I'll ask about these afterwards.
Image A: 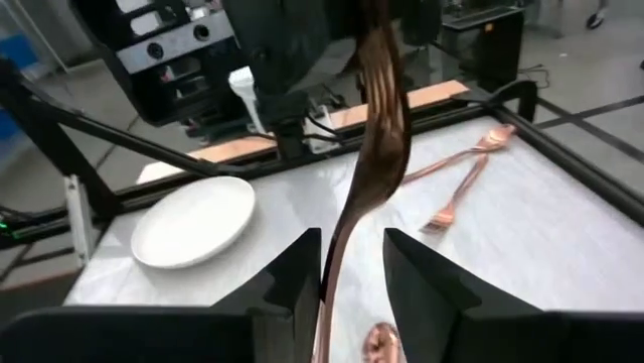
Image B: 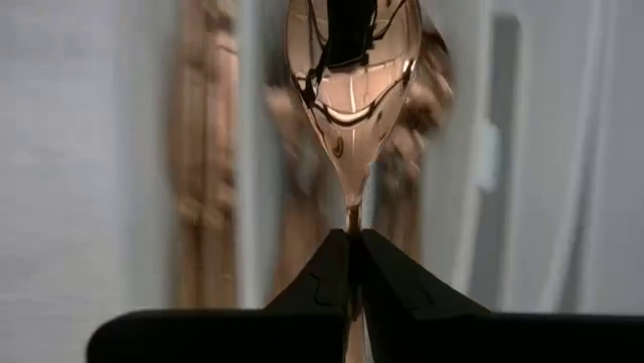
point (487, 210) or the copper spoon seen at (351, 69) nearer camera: copper spoon seen at (351, 69)
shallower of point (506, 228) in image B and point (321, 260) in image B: point (321, 260) in image B
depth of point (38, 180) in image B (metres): 0.19
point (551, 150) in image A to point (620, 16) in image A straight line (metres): 3.71
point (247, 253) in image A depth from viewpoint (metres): 0.45
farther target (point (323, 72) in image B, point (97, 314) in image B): point (97, 314) in image B
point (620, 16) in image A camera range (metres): 2.91
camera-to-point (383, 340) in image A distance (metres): 0.30
